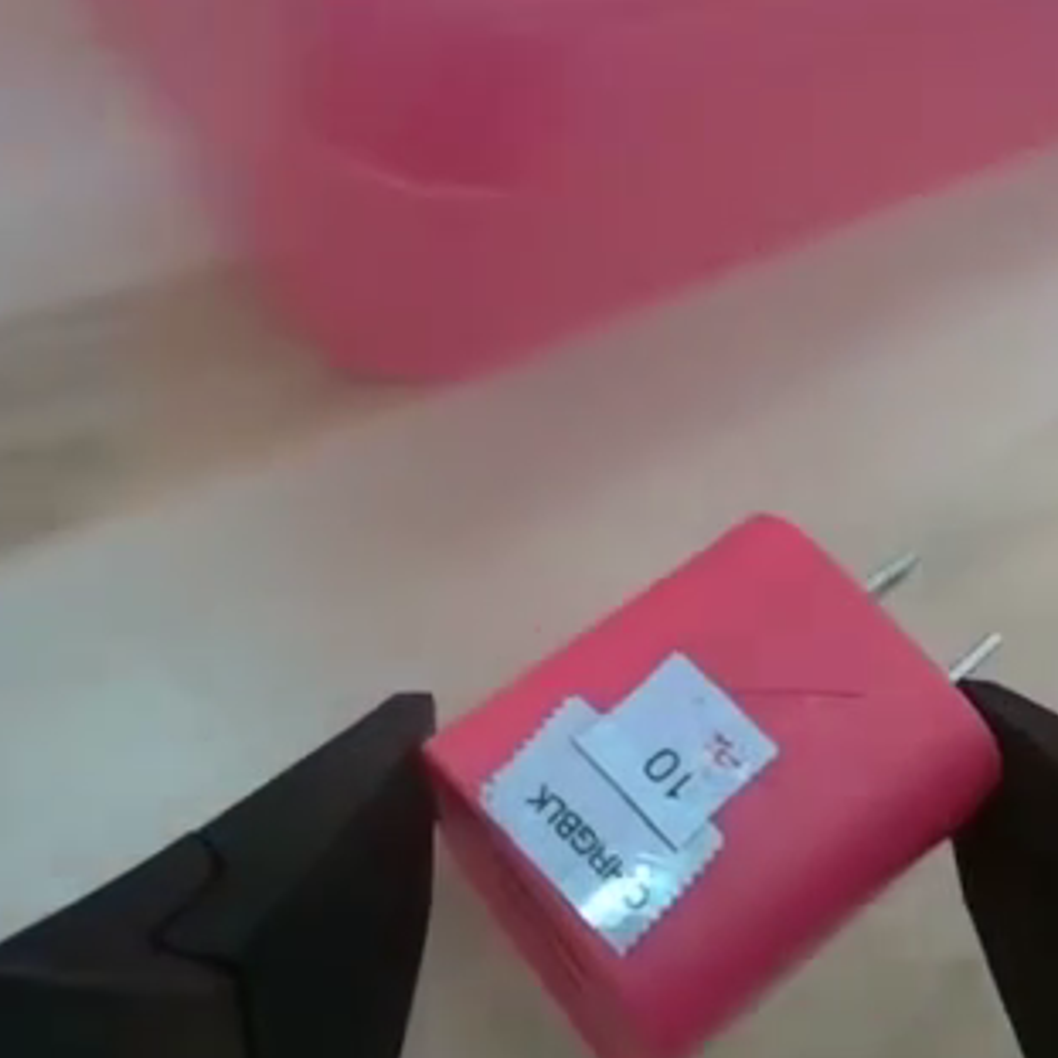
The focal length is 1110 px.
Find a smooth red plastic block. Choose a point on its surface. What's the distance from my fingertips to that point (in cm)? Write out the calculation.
Where the fingertips would meet: at (705, 741), depth: about 11.0 cm
Smooth red plastic block: at (879, 777), depth: about 8.3 cm
Ahead = object depth - fingertip depth = 8.3 - 11.0 = -2.7 cm
Right of the fingertips: about 1.1 cm
Down from the fingertips: about -0.2 cm
Total distance = sqrt(ahead^2 + right^2 + down^2) = sqrt((-2.7)^2 + 1.1^2 + (-0.2)^2) = 2.9 cm
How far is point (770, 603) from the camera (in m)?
0.088
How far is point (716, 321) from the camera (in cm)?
16.1
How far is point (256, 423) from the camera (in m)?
0.136
